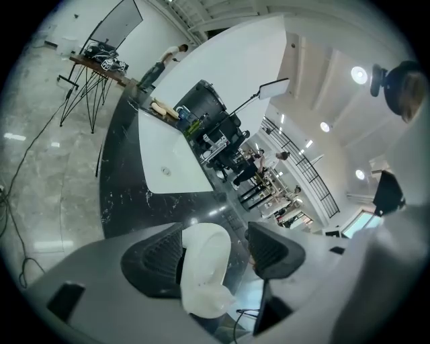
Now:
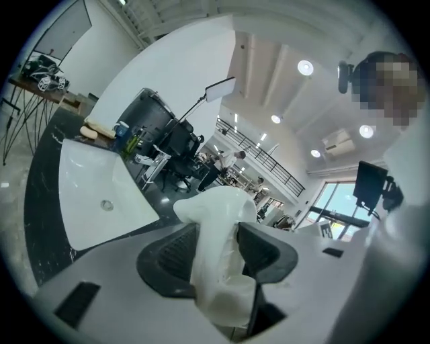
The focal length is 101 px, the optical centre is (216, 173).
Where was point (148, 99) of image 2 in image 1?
[204, 90]
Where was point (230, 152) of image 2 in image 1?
[271, 153]
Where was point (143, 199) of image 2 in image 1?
[201, 173]
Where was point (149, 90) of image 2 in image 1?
[205, 82]
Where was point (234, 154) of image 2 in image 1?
[276, 155]
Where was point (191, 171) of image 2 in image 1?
[231, 163]
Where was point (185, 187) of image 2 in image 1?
[222, 176]
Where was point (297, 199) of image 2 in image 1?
[328, 221]
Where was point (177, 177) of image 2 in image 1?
[217, 165]
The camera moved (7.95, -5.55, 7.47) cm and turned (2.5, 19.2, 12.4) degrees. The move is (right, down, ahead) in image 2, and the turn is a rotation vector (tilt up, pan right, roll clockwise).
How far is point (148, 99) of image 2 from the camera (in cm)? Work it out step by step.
In image 1: (204, 90)
Lens distortion: too large to triangulate
Depth by eye: about 96.2 cm
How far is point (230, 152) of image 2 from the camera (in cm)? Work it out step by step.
In image 1: (271, 153)
Lens distortion: small
Corrected for the turn = (271, 153) rotated by (-2.5, -19.2, -12.4) degrees = (228, 153)
Parallax in x = 228 - 230 = -2 px, too small to triangulate
Depth by eye: about 282.7 cm
